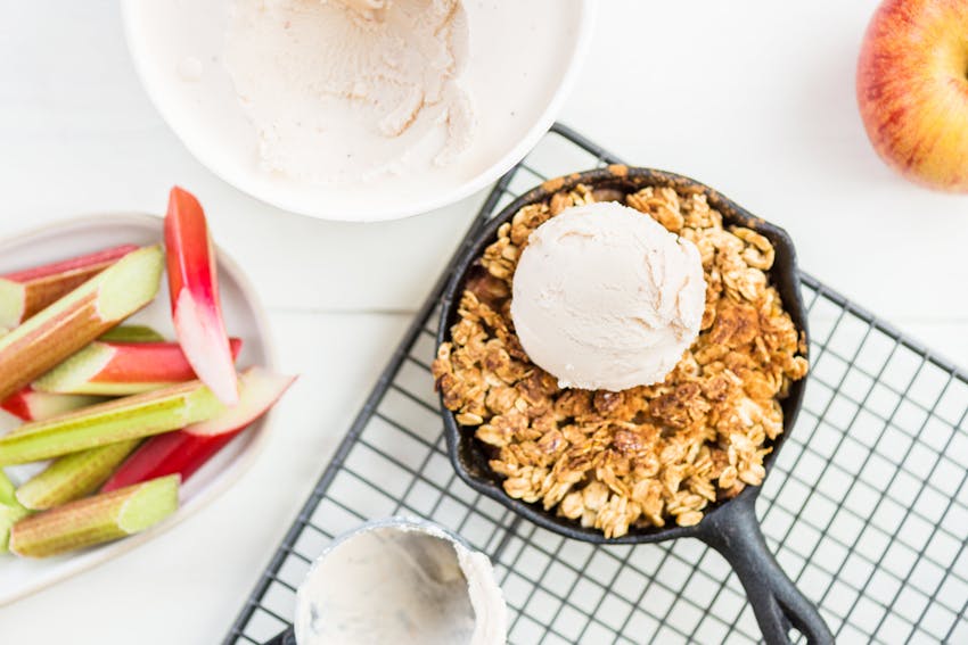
Report the depth value at the chopped rhubarb piece at 197,296. 24.6 inches
how far behind the scoop of vanilla ice cream at 607,297, depth-wise, is the spot at pixel 952,300? 3.5 inches
Find the depth of the spot at pixel 194,449. 25.2 inches
Estimate, in the real 3D scene, the distance from the black skillet rim at 624,181 to the chopped rhubarb piece at 197,296. 6.0 inches
distance from camera to the black skillet rim at 624,181? 23.8 inches
Estimate the camera's range to the spot at pixel 123,238. 25.2 inches
